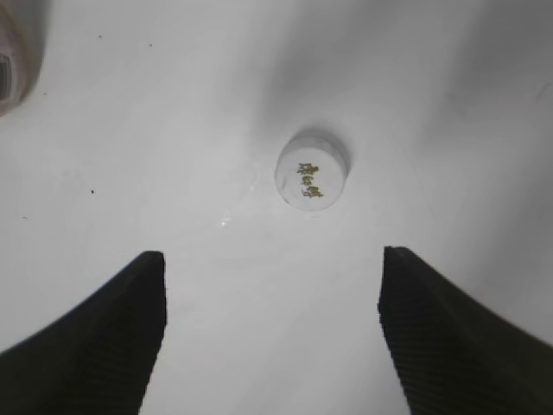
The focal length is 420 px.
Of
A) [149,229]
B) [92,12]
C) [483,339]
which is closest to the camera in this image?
[483,339]

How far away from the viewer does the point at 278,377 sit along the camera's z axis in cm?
23.2

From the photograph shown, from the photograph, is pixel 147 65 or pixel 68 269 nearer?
pixel 147 65

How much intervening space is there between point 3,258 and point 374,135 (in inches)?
8.35

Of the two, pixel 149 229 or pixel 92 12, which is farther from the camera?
pixel 149 229

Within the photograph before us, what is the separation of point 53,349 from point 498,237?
0.548 ft

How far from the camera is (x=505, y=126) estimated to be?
161 millimetres

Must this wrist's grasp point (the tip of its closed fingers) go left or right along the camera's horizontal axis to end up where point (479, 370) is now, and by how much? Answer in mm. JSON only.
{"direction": "right", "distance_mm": 33}

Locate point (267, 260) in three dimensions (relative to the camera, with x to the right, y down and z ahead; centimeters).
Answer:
(-0.5, 3.3, 20.5)

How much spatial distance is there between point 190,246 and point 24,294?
11.3 cm

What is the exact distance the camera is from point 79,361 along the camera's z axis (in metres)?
0.07

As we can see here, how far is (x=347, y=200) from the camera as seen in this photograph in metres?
0.18

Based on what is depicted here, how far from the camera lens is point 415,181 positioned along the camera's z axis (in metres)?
0.18

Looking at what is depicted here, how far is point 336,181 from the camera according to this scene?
14.0 cm

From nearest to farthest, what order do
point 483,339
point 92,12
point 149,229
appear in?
point 483,339 < point 92,12 < point 149,229

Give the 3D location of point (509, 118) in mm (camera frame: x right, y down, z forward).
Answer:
(86, -27, 159)

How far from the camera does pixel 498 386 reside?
0.205 ft

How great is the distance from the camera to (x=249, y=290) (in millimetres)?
214

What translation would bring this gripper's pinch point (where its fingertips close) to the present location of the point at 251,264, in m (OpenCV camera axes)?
(-0.012, 0.010, 0.086)

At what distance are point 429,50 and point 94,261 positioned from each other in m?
0.19

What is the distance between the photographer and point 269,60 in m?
0.17

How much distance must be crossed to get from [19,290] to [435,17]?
255 millimetres

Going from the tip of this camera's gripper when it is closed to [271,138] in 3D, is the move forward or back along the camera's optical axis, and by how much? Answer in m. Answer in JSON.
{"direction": "forward", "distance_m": 0.060}

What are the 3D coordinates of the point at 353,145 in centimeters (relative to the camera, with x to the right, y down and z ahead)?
(3.1, -1.9, 17.5)

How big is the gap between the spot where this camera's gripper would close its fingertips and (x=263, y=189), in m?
0.07

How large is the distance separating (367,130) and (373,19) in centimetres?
4.1

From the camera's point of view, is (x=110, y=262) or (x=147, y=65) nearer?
(x=147, y=65)
